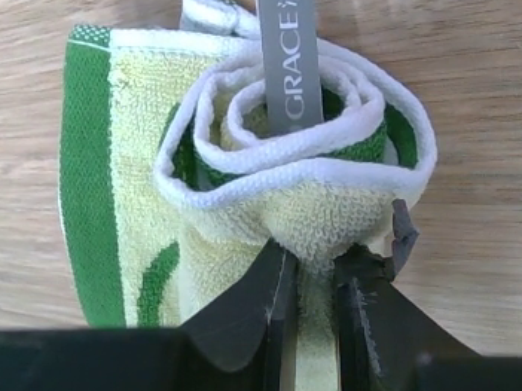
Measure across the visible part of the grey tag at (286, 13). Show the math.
Real size ≈ 1.2 cm
Endpoints: (258, 17), (315, 11)
Apparent size = sqrt((315 - 258)^2 + (17 - 11)^2) = 57 px
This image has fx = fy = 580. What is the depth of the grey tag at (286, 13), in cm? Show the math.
Depth = focal length * real size / apparent size = 580 * 1.2 / 57 = 12.2 cm
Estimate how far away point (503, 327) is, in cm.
16.9
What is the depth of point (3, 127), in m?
0.231
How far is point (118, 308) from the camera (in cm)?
19.2
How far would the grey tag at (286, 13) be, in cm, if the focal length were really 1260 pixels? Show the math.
Depth = focal length * real size / apparent size = 1260 * 1.2 / 57 = 26.5 cm
